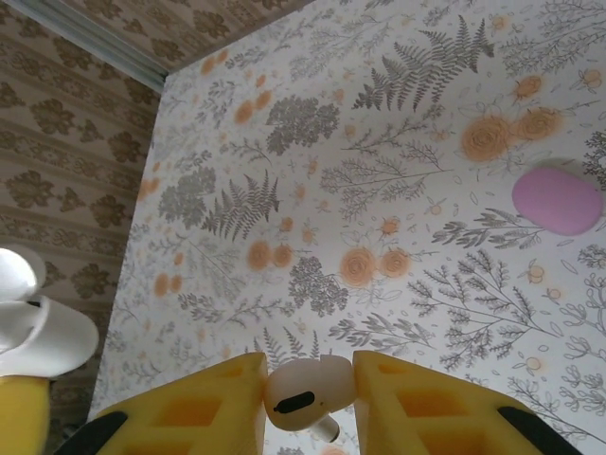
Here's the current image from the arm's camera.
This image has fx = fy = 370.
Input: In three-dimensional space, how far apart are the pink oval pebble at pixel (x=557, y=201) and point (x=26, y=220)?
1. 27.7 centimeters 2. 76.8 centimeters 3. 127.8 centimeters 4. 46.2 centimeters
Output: 2.
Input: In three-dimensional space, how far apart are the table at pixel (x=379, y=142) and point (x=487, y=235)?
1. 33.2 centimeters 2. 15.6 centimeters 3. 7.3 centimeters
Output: 2.
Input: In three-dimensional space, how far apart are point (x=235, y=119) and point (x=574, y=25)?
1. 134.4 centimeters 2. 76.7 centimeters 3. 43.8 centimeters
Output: 3.
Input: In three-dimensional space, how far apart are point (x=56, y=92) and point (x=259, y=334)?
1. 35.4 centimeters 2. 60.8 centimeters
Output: 2.
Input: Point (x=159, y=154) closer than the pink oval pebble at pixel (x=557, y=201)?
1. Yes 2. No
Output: 2.
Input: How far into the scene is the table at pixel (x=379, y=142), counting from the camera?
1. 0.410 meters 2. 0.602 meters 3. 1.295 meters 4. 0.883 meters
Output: 1.
